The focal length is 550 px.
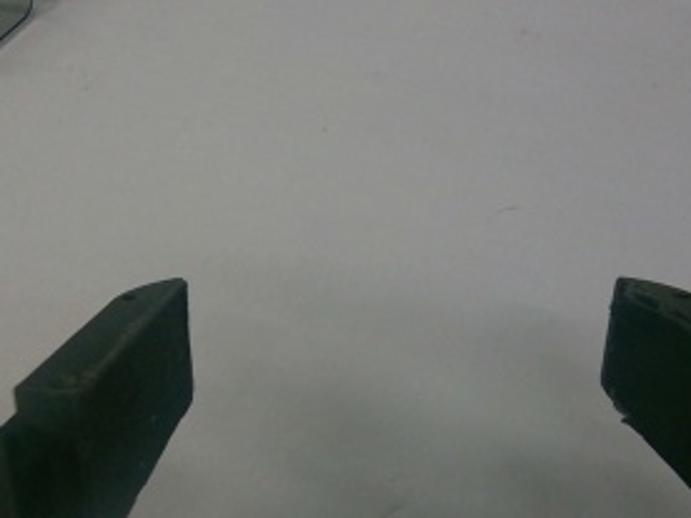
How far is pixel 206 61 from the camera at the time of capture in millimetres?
214

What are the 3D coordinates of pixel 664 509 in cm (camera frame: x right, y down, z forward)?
(6.4, 5.1, 10.7)

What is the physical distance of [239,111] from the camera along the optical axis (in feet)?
0.636

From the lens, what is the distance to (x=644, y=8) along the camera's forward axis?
212mm

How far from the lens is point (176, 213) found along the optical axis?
0.546 feet

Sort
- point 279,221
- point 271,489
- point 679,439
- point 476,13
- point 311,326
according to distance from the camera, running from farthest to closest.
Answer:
point 476,13, point 279,221, point 311,326, point 271,489, point 679,439

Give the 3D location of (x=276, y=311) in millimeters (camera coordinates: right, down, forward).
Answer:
(-18, 14, 142)

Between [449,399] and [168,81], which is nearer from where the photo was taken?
[449,399]

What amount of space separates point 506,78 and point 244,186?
10.0 cm

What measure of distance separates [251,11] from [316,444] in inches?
7.40

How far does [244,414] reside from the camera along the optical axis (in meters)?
0.126

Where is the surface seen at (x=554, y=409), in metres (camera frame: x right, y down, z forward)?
(0.047, 0.034, 0.121)

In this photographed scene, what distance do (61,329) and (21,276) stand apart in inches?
1.01

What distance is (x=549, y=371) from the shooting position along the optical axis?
0.416 ft

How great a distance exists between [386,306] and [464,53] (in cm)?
11.3

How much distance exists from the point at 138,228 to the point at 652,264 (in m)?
0.145

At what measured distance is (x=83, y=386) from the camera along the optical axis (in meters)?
0.062

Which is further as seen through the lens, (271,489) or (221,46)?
(221,46)

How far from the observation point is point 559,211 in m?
0.156

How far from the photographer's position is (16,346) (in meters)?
0.142

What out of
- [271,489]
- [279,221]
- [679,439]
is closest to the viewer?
[679,439]

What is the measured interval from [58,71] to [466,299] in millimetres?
186

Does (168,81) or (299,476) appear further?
(168,81)
